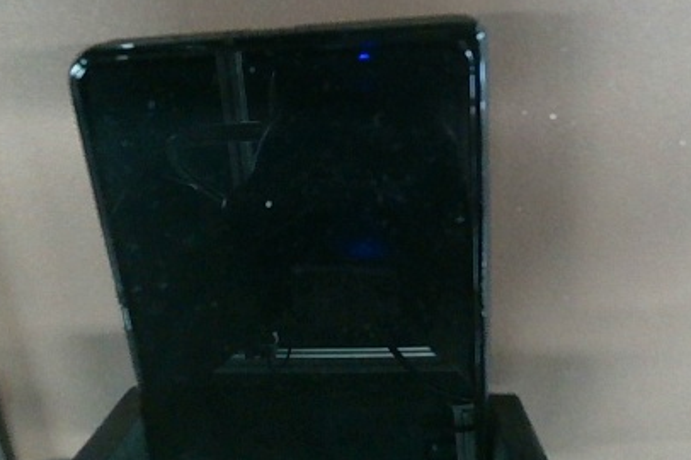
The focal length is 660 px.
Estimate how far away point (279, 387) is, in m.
0.129
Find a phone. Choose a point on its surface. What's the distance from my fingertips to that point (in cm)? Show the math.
Where the fingertips would meet: at (330, 416), depth ≈ 16.4 cm
Phone: at (288, 178), depth ≈ 11.5 cm
Forward = object depth − fingertip depth = 11.5 − 16.4 = -4.9 cm
Right of the fingertips ≈ -0.4 cm
Down from the fingertips ≈ -5.9 cm
Straight-line distance = √(forward² + right² + down²) = √((-4.9)² + (-0.4)² + (-5.9)²) = 7.7 cm
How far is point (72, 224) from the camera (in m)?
0.143
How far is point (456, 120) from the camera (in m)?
0.111
